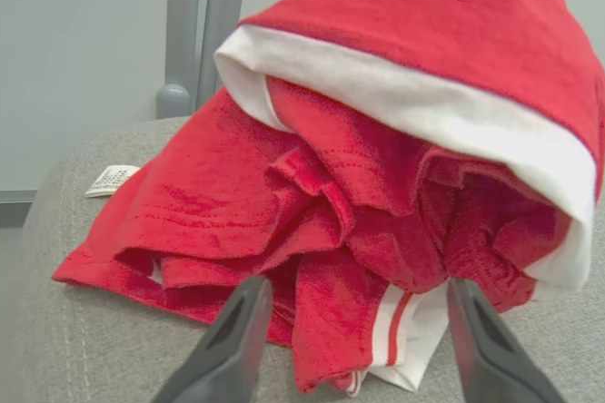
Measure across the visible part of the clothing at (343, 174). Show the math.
Real size ≈ 15.0 cm
Opposite edges: (246, 17), (442, 334)
Size in the image = √((442 − 246)² + (334 − 17)²) = 373 px
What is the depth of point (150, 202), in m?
0.170
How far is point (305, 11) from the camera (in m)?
0.147
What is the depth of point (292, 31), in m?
0.145
